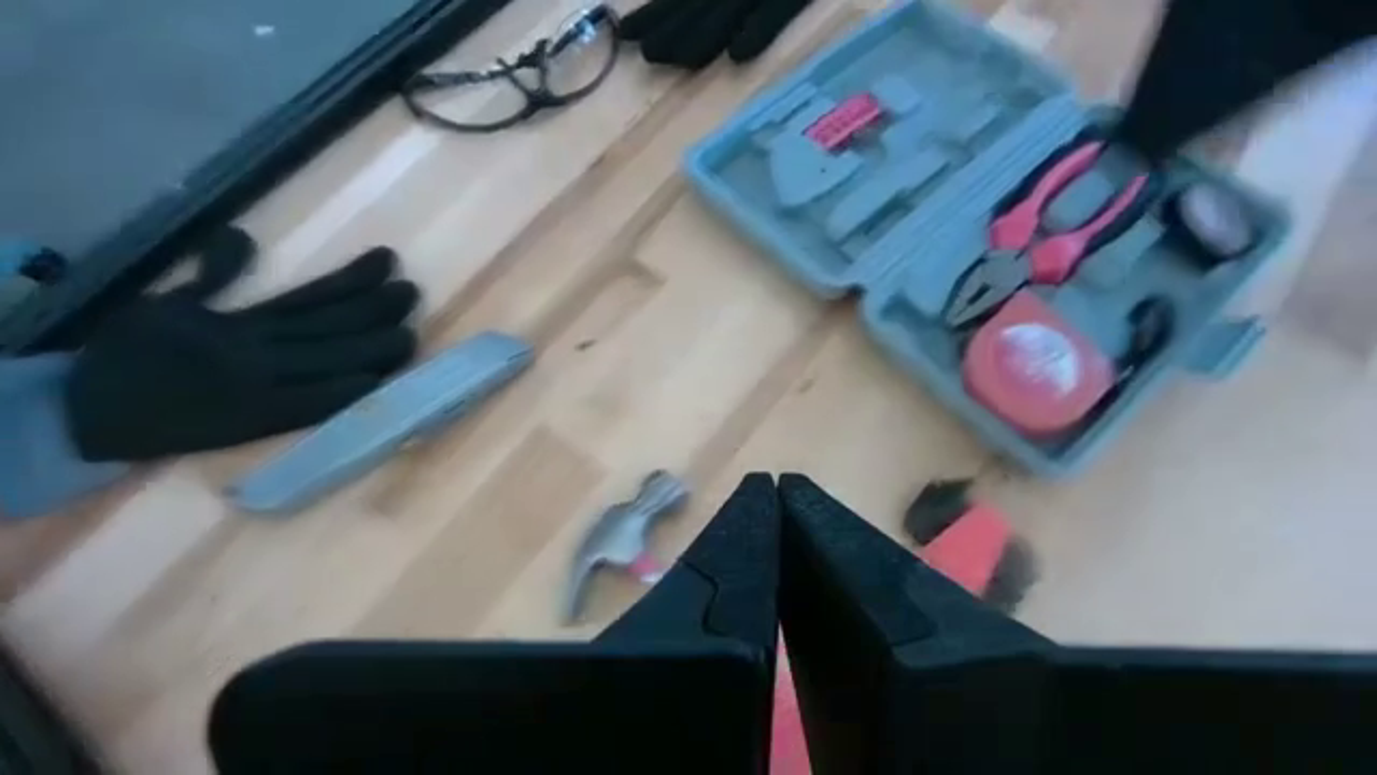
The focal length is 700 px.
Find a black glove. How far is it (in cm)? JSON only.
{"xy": [676, 33], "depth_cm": 42.8}
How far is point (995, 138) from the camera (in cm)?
39.1
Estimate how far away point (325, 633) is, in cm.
30.1
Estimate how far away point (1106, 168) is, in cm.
36.9
